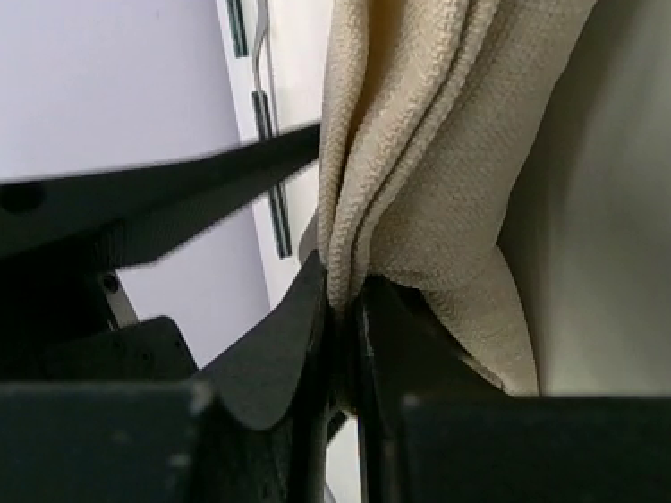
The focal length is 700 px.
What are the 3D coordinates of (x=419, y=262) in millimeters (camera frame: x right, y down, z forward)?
(16, 2, 135)

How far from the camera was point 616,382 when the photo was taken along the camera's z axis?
128 millimetres

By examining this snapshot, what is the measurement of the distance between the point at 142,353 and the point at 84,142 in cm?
49.0

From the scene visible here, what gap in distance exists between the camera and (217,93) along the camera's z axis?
0.653m

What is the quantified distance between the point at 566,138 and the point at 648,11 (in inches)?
1.26

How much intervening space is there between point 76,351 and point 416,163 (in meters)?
0.101

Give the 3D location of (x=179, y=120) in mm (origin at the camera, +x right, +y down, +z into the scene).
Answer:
(-145, -122, 649)

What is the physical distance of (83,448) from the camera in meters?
0.034

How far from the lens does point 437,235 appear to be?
5.20 inches

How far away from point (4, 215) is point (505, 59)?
10.3cm

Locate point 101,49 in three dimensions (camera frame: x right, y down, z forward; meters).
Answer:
(-0.211, -0.182, 0.622)

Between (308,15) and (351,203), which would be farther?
(308,15)

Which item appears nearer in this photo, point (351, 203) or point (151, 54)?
point (351, 203)

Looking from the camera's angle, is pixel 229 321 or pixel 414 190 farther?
pixel 229 321

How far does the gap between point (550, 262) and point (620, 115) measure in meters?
0.040

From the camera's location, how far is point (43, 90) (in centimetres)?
61.5

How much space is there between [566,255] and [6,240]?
110mm

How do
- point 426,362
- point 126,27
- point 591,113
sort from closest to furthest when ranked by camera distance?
1. point 426,362
2. point 591,113
3. point 126,27

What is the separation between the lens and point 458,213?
129 mm

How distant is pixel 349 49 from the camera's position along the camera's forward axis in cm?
11.6

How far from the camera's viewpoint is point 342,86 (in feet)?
0.391

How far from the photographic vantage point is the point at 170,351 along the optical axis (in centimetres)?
20.0

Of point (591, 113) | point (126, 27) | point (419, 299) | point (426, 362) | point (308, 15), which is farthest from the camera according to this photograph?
point (126, 27)
